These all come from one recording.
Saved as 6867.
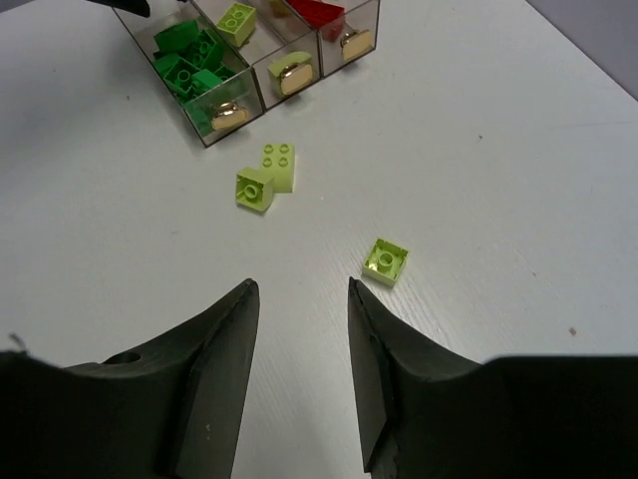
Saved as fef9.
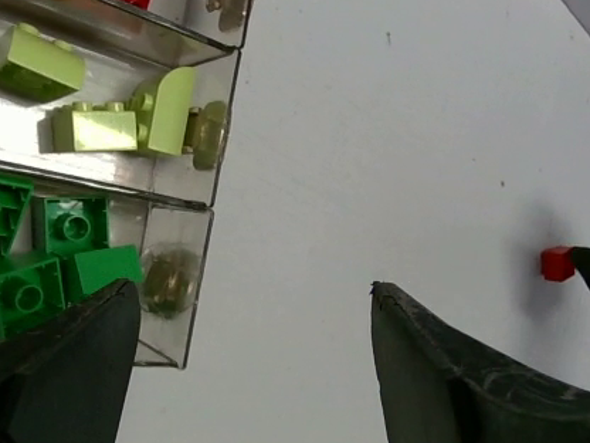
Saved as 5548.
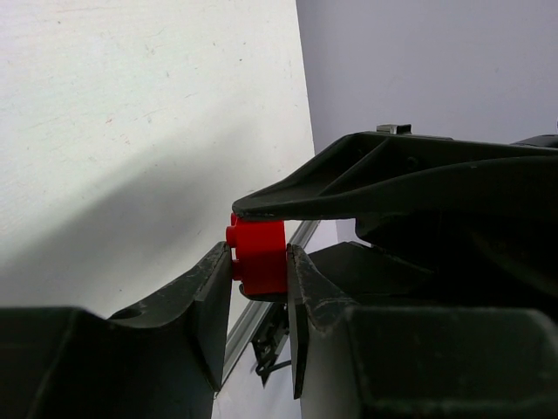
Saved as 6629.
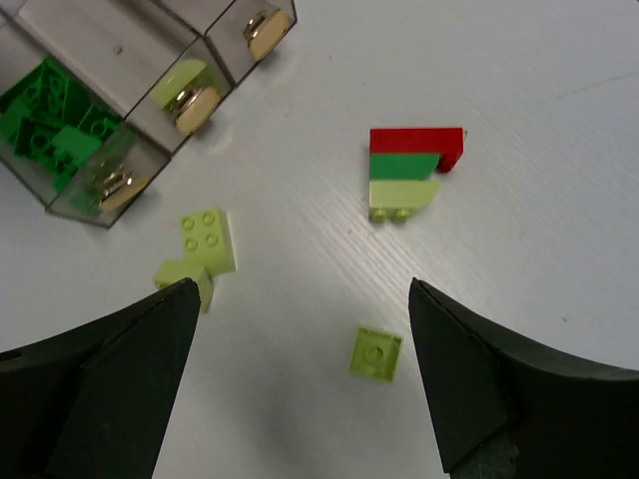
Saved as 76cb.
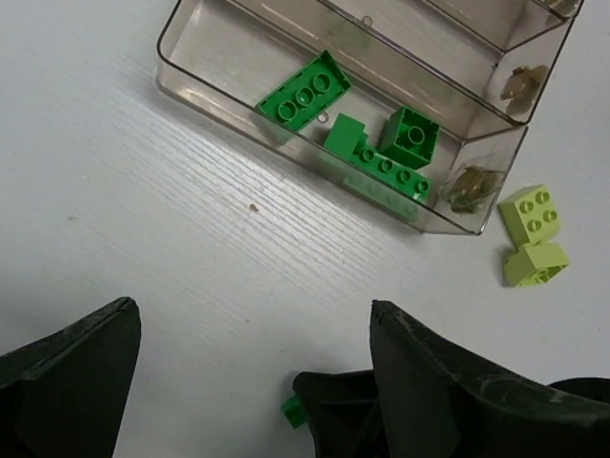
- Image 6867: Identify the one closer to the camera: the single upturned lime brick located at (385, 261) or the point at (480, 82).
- The single upturned lime brick located at (385, 261) is nearer the lens.
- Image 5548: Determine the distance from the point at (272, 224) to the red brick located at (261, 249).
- My estimate is 11 mm.
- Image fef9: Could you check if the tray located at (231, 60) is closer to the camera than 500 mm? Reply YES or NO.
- YES
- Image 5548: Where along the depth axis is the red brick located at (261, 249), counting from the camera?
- That's 141 mm.
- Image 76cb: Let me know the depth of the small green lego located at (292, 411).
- Looks like 338 mm.
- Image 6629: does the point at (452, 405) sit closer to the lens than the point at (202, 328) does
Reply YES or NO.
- YES
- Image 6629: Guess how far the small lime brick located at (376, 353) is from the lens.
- 264 mm.
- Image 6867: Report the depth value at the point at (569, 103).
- Roughly 416 mm.
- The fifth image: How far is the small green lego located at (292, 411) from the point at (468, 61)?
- ~296 mm
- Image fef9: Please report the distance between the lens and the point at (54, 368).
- 92 mm, roughly.
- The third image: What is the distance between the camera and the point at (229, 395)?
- About 457 mm.
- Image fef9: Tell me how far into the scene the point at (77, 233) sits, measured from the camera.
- 275 mm or so.
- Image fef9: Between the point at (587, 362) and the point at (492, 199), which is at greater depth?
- the point at (587, 362)
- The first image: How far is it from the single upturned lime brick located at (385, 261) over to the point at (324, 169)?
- approx 121 mm
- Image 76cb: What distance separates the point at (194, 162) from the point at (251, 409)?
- 178 mm or so.
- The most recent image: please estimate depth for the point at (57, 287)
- It's 301 mm away.
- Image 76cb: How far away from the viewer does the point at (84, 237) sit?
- The camera is 307 mm from the point at (84, 237).
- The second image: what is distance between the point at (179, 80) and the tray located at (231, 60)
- Straight line: 33 mm.
